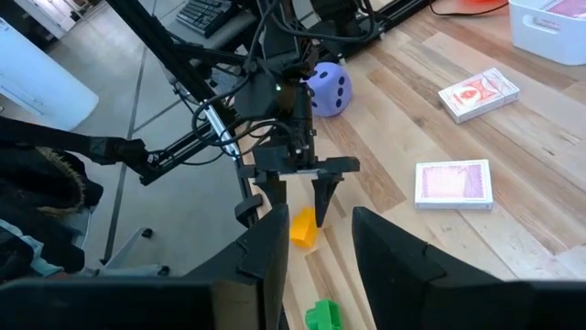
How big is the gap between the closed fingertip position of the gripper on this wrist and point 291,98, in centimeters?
30.6

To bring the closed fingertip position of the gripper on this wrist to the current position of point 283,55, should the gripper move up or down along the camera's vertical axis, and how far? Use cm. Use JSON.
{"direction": "up", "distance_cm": 16.4}

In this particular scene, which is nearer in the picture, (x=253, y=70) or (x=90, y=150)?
(x=253, y=70)

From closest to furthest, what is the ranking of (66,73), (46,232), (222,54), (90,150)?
1. (222,54)
2. (90,150)
3. (46,232)
4. (66,73)

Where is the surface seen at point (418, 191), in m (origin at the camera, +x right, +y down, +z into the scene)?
(0.176, 0.034, 0.414)

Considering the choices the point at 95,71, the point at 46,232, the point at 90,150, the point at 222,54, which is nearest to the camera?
the point at 222,54

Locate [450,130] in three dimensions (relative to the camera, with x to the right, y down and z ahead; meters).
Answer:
(0.248, -0.056, 0.469)

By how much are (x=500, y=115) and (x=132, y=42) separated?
20.046ft

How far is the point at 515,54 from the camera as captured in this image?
497 mm

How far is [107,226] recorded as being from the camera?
90.86 inches

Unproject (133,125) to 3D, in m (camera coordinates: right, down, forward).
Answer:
(-1.713, -0.442, 3.176)

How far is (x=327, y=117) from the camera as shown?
0.62 m

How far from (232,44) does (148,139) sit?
2.17 m

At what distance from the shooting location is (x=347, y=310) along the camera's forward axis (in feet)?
1.26

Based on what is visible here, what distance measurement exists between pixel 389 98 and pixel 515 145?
0.23 meters

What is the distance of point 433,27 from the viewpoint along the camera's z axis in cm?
63.4

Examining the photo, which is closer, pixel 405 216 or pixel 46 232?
pixel 405 216

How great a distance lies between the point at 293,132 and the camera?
0.40 m

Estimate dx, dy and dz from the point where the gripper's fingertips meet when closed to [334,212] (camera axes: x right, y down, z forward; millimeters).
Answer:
(56, 55, 369)

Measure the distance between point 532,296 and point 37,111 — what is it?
4.85 meters

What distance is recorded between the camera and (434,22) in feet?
2.10

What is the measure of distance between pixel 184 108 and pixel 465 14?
264.5 centimetres

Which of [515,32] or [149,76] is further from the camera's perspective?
[149,76]

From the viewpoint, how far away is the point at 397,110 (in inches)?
21.33

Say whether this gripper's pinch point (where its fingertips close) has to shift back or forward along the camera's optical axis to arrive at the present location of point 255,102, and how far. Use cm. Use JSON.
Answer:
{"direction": "forward", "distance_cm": 26.7}

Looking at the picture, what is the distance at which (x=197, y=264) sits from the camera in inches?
65.78

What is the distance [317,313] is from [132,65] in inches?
199.49
